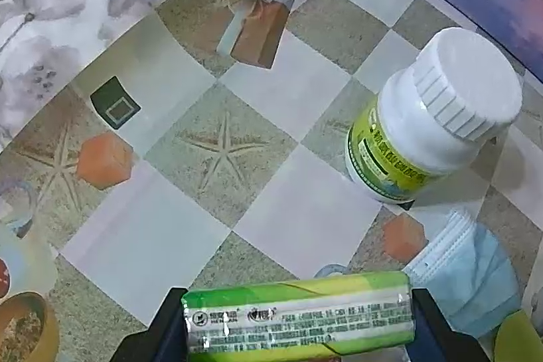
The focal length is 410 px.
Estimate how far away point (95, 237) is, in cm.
18.9
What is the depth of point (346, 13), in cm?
29.1
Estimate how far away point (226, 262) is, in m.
0.208
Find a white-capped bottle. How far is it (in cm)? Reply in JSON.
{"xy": [435, 111], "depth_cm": 16.3}
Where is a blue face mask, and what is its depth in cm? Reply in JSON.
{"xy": [465, 268], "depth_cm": 21.9}
